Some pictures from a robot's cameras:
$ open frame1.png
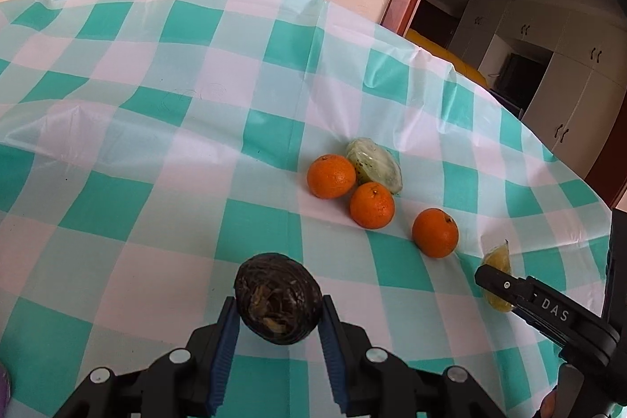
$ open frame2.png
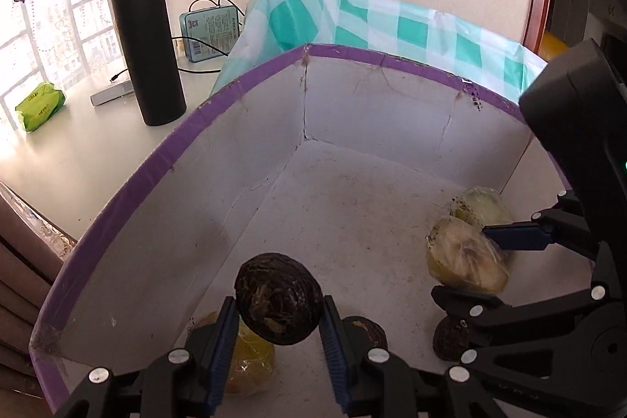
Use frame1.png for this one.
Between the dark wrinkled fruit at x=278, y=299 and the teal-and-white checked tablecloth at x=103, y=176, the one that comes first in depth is the dark wrinkled fruit.
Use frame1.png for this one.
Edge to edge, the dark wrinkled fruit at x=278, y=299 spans 42 millimeters.
